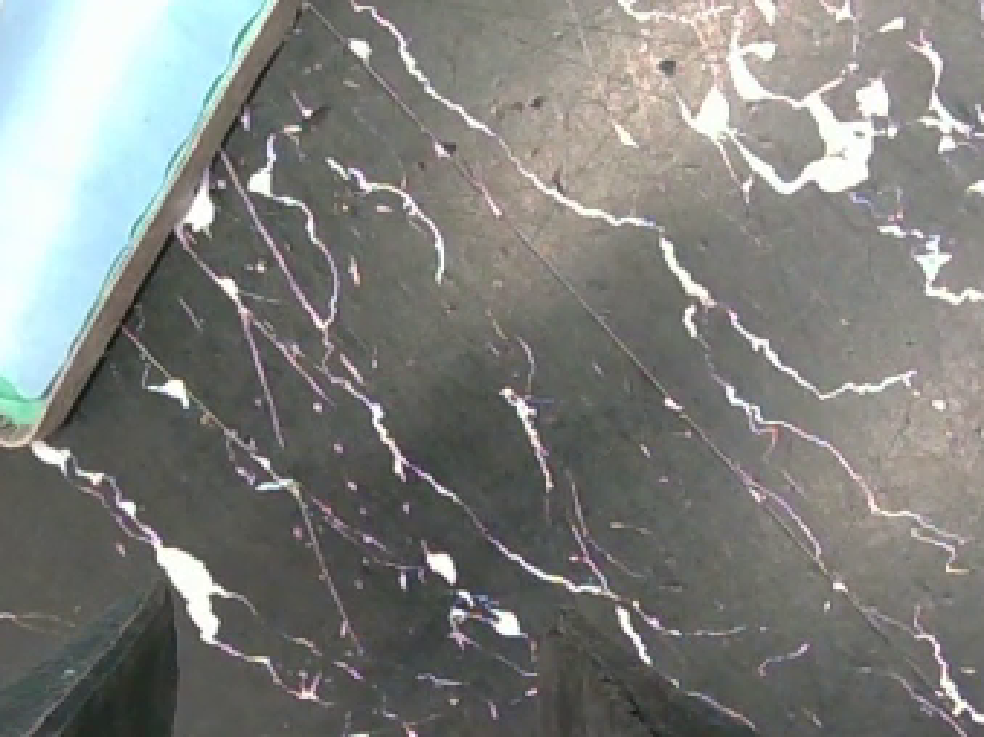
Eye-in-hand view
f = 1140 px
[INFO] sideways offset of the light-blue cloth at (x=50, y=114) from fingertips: left 7.4 cm
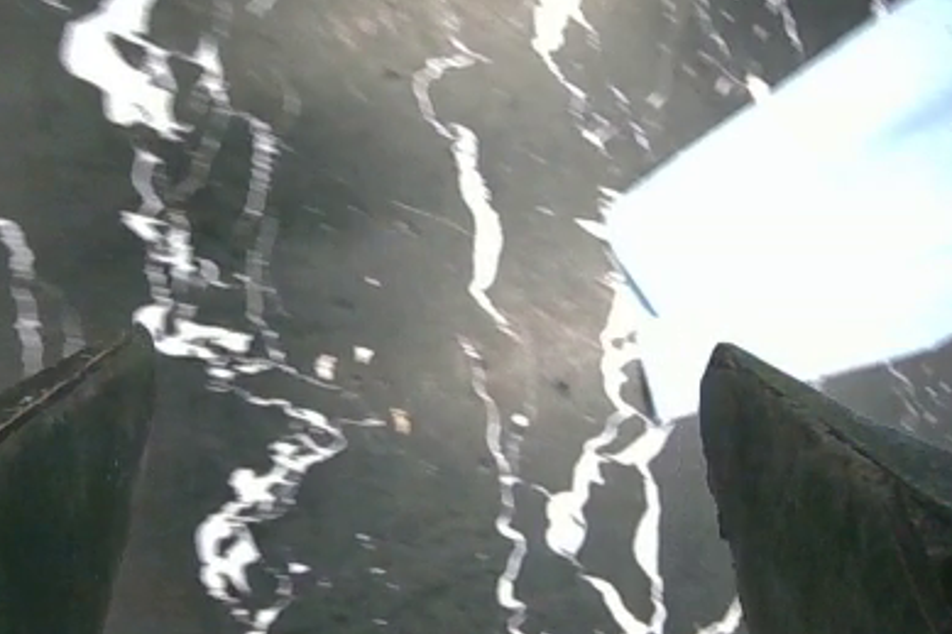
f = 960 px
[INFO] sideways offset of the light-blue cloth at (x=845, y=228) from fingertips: right 13.2 cm
